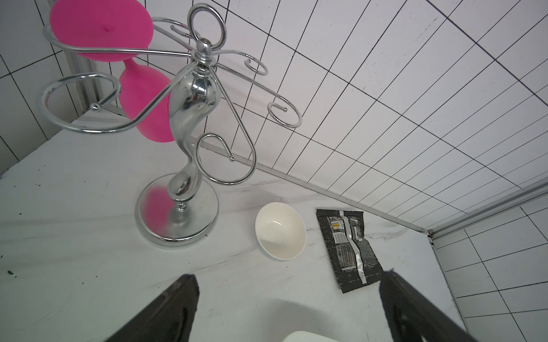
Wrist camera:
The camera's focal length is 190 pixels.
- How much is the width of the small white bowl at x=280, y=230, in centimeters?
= 11.0
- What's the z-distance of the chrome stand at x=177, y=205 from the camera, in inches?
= 14.9
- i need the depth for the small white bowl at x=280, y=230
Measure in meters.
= 0.459
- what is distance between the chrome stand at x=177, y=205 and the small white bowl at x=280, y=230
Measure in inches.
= 9.0
